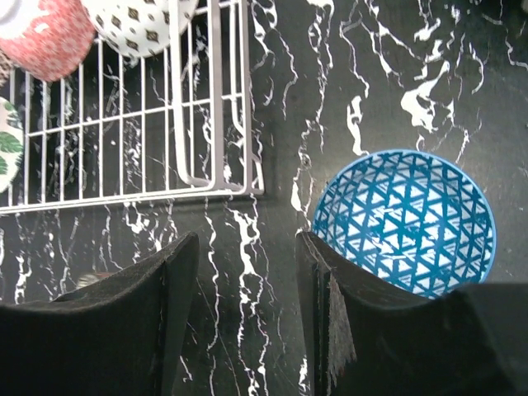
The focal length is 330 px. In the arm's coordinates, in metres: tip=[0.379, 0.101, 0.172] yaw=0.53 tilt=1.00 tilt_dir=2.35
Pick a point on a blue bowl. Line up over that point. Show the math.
Blue bowl: at (404, 223)
Where the gripper would land: (314, 231)
Gap right in the image ≈ 0.076 m
Gap up in the image ≈ 0.007 m
Image right, in the arm's axes = (cos(yaw), sin(yaw)) = (cos(0.53), sin(0.53)) = (0.863, 0.506)
Image up, in the arm's axes = (-sin(yaw), cos(yaw)) = (-0.506, 0.863)
Move = gap right × image right + gap up × image up = 0.076 × (0.863, 0.506) + 0.007 × (-0.506, 0.863) = (0.062, 0.044) m
Goal = tip + move = (0.379, 0.101) + (0.062, 0.044) = (0.441, 0.145) m
Distance to move = √(0.062² + 0.044²) = 0.076 m
Already lined up (within 0.02 m)? 0.076 ≥ 0.02, so no
